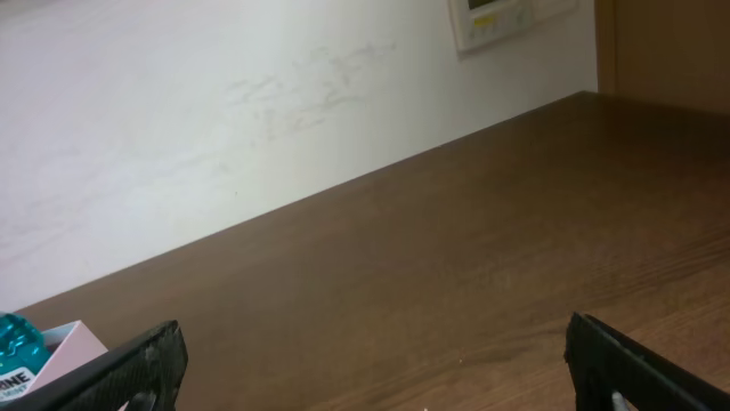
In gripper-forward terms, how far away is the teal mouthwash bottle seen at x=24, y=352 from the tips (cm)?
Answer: Approx. 13.0 centimeters
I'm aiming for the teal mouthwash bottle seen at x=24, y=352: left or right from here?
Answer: Left
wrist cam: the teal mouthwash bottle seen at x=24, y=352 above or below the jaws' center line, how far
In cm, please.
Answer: 14.3 centimeters down
